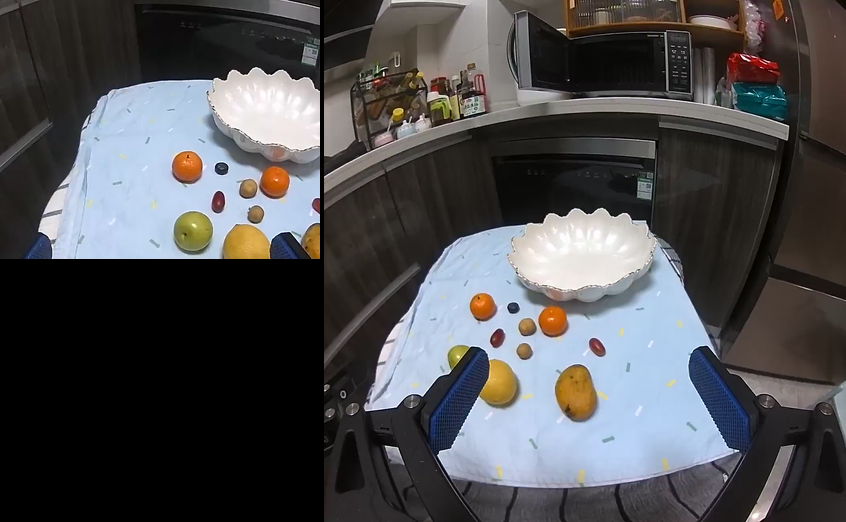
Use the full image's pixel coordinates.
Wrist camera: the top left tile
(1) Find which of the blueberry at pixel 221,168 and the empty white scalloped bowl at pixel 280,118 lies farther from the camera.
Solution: the empty white scalloped bowl
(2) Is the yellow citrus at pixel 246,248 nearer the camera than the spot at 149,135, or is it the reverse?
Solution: the yellow citrus at pixel 246,248
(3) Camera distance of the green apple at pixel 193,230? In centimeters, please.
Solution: 28.4 centimeters
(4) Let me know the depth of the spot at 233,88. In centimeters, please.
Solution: 54.9 centimeters
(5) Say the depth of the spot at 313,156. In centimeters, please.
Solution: 36.0 centimeters
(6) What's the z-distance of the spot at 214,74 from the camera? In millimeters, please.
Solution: 829 millimeters
